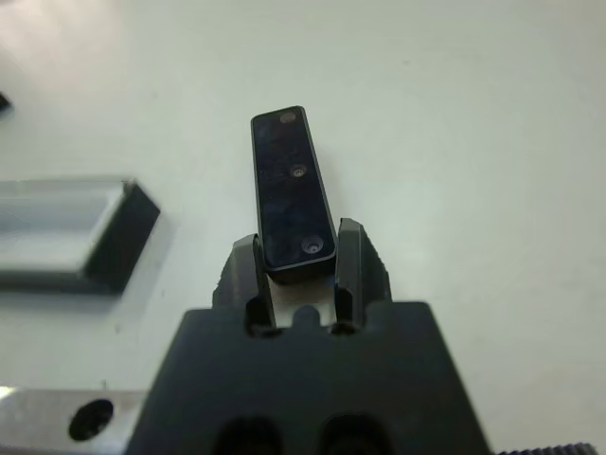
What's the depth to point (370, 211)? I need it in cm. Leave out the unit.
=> 12.2
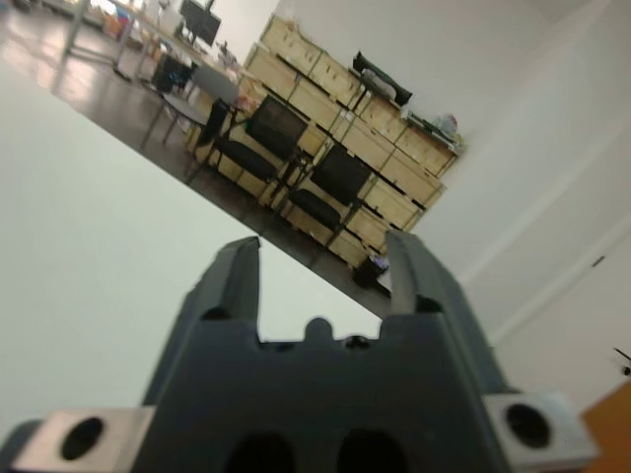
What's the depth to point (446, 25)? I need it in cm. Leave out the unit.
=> 246.0
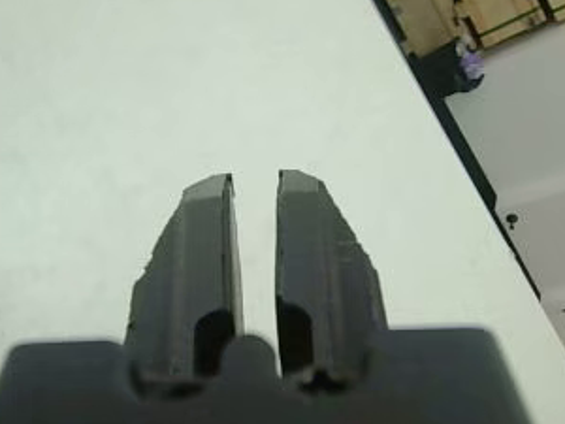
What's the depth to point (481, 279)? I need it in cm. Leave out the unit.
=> 43.2
